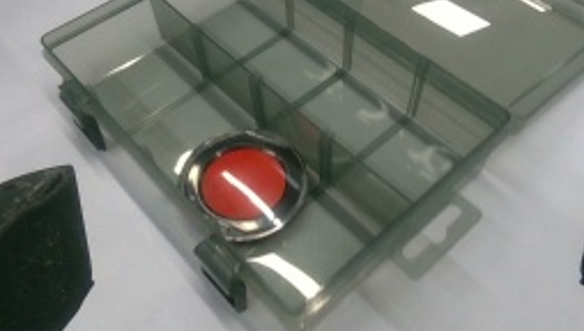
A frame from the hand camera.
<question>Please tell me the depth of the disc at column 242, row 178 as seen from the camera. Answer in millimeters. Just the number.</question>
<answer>240</answer>
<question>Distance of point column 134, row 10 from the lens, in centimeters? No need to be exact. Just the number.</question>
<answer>28</answer>
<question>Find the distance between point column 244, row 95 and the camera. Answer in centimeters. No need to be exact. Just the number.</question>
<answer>26</answer>
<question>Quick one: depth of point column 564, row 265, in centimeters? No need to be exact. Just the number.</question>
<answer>22</answer>
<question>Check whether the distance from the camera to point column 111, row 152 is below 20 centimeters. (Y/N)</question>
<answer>N.</answer>
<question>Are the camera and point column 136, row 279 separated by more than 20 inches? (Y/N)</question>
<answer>N.</answer>
